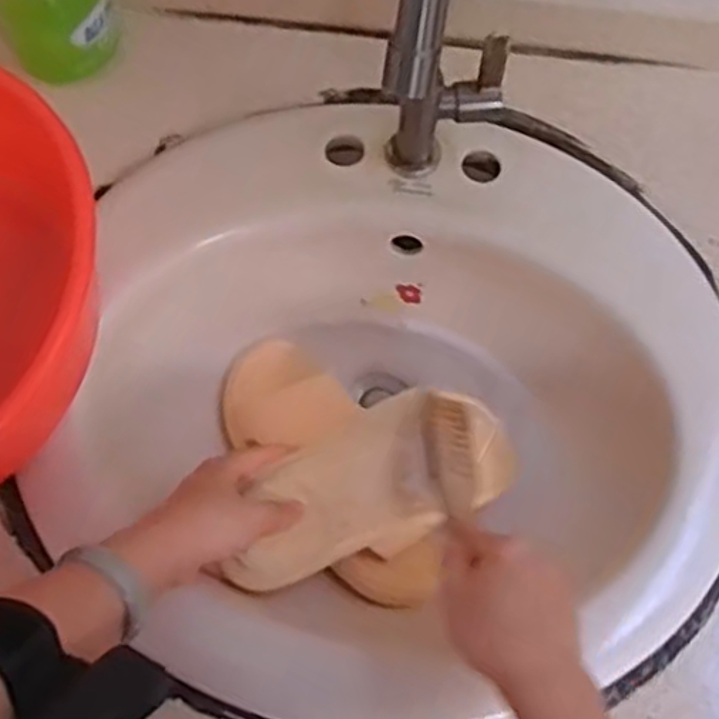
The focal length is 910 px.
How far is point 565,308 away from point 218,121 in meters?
0.308

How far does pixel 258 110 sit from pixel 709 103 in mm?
364

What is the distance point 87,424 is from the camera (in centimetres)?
60.9

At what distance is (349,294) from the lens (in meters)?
0.739

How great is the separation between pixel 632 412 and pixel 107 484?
36.3cm

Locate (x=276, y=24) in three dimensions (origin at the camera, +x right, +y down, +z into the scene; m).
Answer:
(-0.069, -0.278, 0.754)

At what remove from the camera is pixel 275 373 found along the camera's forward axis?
2.391 feet

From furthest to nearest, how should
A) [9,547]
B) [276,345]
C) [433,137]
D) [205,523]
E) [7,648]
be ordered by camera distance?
[276,345]
[433,137]
[9,547]
[205,523]
[7,648]

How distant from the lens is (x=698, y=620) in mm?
573

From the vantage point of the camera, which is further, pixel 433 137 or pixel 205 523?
pixel 433 137

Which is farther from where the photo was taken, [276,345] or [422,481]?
[276,345]

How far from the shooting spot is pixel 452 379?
734mm

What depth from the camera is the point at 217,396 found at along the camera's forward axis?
72.0 cm

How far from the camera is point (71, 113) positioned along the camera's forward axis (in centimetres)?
71.5

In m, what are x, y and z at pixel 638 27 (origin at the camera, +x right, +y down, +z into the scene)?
(0.219, -0.261, 0.709)

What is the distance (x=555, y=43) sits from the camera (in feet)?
2.372

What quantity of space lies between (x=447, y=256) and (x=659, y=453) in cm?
22.1

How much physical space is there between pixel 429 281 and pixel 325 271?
84 millimetres

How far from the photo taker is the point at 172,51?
0.739m

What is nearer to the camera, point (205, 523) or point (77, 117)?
point (205, 523)

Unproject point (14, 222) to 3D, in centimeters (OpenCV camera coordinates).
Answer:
(-26.2, -10.4, 69.6)

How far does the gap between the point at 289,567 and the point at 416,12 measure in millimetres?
358

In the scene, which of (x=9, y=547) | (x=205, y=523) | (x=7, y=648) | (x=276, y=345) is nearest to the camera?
(x=7, y=648)
